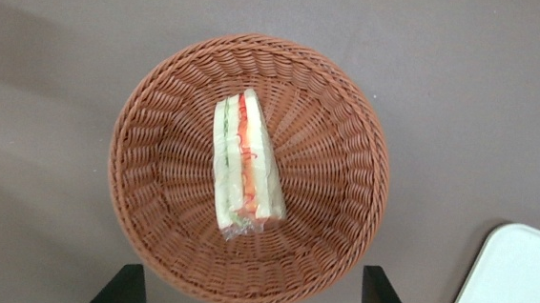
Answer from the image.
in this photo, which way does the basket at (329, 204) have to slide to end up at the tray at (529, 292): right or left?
right
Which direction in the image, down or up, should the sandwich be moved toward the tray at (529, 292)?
down
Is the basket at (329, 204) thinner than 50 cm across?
yes
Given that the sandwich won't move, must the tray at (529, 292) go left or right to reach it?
left
